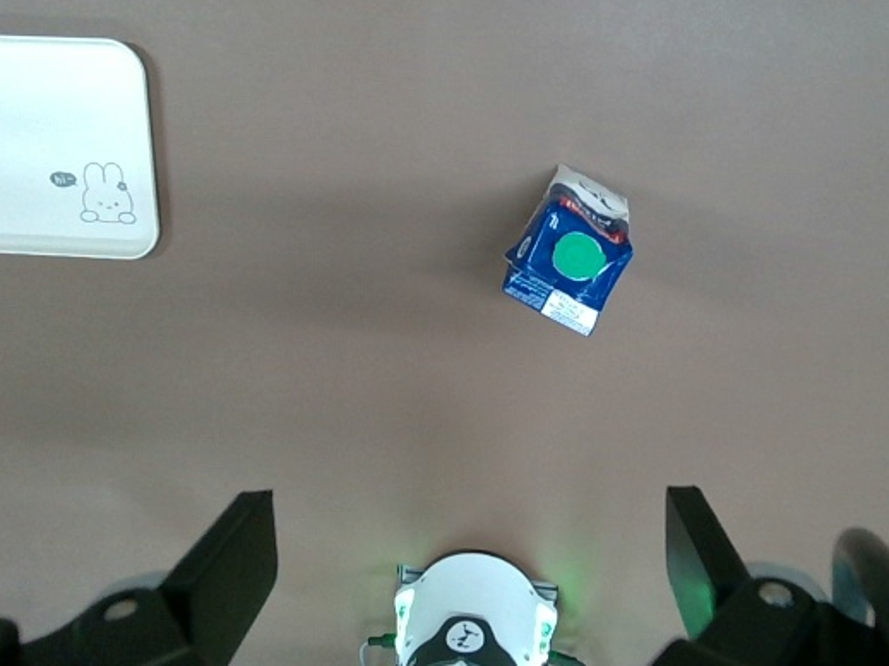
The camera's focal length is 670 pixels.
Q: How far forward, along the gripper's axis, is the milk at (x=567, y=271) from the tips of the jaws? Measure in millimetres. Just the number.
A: 299
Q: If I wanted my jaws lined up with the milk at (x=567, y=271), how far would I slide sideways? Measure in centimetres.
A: 5.1 to the right
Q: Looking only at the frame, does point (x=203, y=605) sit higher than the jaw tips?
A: no
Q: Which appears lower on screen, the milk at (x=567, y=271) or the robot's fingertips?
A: the robot's fingertips
